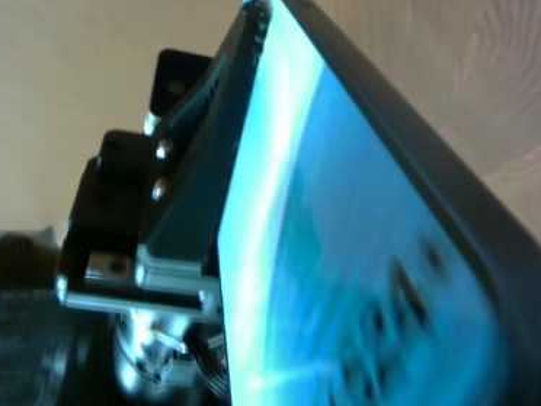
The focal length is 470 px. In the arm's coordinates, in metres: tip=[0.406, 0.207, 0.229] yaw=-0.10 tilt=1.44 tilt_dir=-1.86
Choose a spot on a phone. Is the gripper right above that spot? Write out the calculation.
Phone: at (399, 303)
Going straight down, the gripper lands at: (320, 247)
Gap right in the image: about 0.003 m
Gap up in the image: about 0.024 m (as if seen from straight overhead; perspective puts the point's pixel below the landing spot)
Image right, in the arm's axes = (cos(yaw), sin(yaw)) = (cos(-0.10), sin(-0.10)) = (0.995, -0.100)
Image up, in the arm's axes = (-sin(yaw), cos(yaw)) = (0.100, 0.995)
Move = gap right * image right + gap up * image up = 0.003 * (0.995, -0.100) + 0.024 * (0.100, 0.995) = (0.005, 0.024) m
Goal = tip + move = (0.406, 0.207) + (0.005, 0.024) = (0.411, 0.231) m
Distance to move = sqrt(0.005^2 + 0.024^2) = 0.025 m
Lined up (within 0.02 m)? 0.025 >= 0.02, so no
